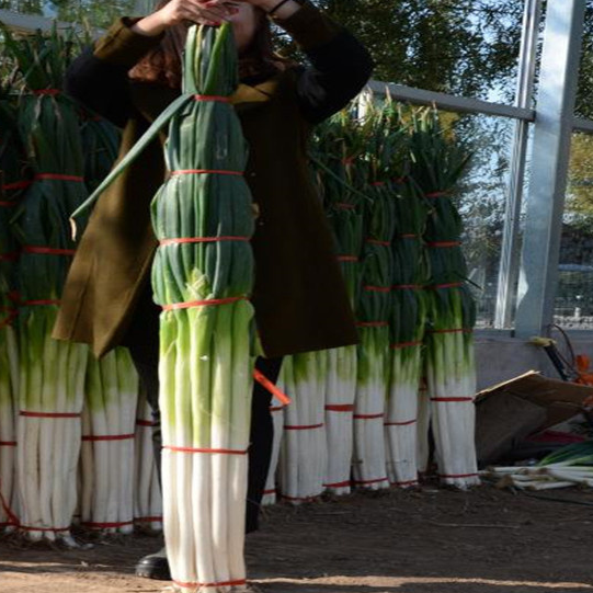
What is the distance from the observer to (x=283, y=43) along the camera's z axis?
644cm

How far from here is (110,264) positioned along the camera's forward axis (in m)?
3.31

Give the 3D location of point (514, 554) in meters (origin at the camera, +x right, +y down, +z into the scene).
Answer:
(0.76, 0.90, 4.23)

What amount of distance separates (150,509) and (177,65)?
156 centimetres

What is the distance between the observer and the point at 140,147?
309 cm

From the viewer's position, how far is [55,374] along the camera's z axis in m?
3.79

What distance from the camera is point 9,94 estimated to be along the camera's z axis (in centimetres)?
388

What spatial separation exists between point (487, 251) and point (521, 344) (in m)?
0.72

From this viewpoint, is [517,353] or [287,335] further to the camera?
[517,353]

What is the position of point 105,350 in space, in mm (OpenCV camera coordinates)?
(-511, 144, 3237)

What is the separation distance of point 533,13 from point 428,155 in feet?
10.4

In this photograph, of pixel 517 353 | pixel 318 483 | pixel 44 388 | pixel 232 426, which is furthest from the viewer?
pixel 517 353

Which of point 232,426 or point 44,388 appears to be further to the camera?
point 44,388

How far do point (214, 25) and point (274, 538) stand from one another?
1918 mm

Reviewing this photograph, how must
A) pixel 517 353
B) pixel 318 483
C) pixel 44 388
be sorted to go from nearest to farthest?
pixel 44 388
pixel 318 483
pixel 517 353

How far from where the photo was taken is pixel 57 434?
3.79m

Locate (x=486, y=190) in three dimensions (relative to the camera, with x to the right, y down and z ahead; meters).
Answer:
(1.24, -0.69, 8.04)

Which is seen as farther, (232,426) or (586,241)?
(586,241)

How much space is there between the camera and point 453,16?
7.82m

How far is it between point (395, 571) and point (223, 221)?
1349 mm

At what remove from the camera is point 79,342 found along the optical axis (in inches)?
134

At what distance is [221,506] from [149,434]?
1.08 metres

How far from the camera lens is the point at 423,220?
5.43m
